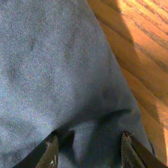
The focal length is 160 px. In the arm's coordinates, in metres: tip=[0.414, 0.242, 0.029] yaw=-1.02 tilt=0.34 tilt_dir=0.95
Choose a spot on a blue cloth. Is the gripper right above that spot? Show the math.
Blue cloth: pixel (22, 73)
Spot straight below the gripper: (91, 135)
Gap right in the picture ≈ -0.049 m
Gap up in the picture ≈ 0.043 m
Picture right, in the arm's axes = (cos(yaw), sin(yaw)) = (cos(-1.02), sin(-1.02)) = (0.523, -0.852)
Picture up, in the arm's axes = (-sin(yaw), cos(yaw)) = (0.852, 0.523)
Move = gap right * picture right + gap up * picture up = -0.049 * (0.523, -0.852) + 0.043 * (0.852, 0.523) = (0.011, 0.064) m
Goal = tip + move = (0.414, 0.242) + (0.011, 0.064) = (0.425, 0.306) m
Distance to move = sqrt(0.011^2 + 0.064^2) = 0.065 m
Lined up (within 0.02 m)? 0.065 >= 0.02, so no
